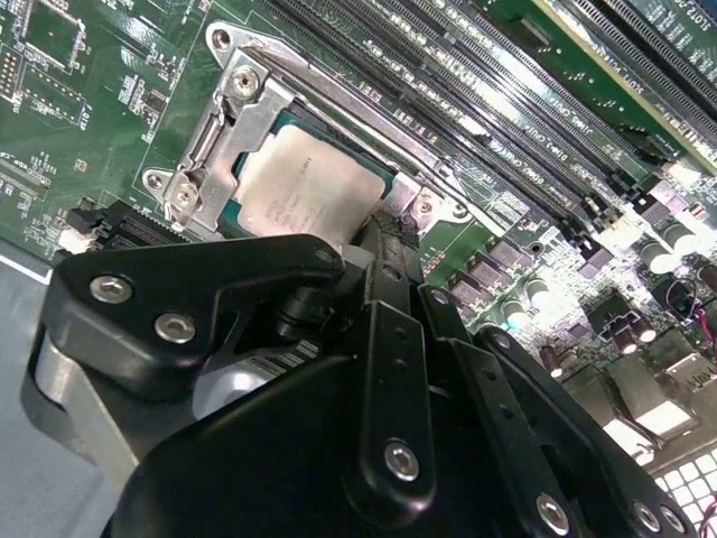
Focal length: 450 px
> From this vantage point, how far off is the spot at x=33, y=118? I need it in inches. Don't use digits.
six inches
> Taking the spot at x=140, y=520 as the reference, how far behind it is the spot at x=595, y=43 in depth? I need it in inches. Don't use digits.
three inches
> Between the spot at x=33, y=118 and the spot at x=599, y=169, what's the distance? I need it in inches. Don't use digits.
seven inches
